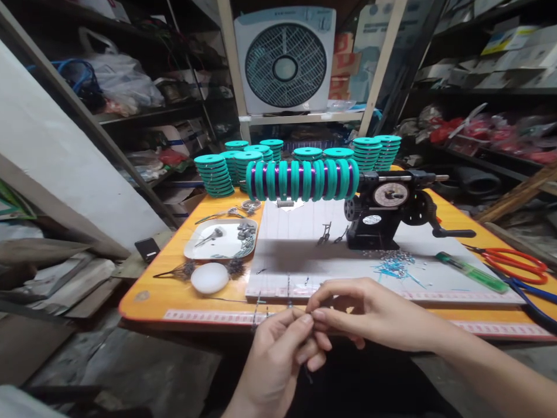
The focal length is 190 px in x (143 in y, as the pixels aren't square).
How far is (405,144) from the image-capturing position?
171.9cm

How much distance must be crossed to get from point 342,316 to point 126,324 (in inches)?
12.39

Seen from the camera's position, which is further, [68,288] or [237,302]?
[68,288]

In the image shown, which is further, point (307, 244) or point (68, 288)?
point (68, 288)

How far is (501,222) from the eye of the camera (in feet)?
3.265

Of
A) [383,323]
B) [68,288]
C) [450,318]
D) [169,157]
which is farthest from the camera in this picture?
[169,157]

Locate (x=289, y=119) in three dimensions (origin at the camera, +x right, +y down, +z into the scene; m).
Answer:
(0.041, -0.438, 0.685)

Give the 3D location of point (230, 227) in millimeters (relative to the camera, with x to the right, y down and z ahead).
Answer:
(-110, 56, 427)

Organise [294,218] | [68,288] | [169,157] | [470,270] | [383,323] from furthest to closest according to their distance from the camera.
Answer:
1. [169,157]
2. [68,288]
3. [294,218]
4. [470,270]
5. [383,323]

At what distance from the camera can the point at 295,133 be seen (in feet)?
3.185

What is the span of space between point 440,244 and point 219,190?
0.531 metres

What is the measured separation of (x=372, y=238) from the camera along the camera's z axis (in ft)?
1.139

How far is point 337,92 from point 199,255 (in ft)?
3.294

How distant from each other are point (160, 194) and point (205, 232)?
1133 mm

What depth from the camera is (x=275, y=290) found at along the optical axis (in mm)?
280

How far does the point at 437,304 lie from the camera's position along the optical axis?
0.266 metres

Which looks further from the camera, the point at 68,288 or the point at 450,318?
the point at 68,288

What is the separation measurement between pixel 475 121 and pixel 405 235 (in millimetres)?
1364

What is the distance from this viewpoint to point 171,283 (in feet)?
1.040

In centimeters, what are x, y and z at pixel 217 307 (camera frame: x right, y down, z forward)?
(-9.0, 19.3, 27.7)

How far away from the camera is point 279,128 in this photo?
3.293 ft

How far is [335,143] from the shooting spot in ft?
3.168

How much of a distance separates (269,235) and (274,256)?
4.37 inches
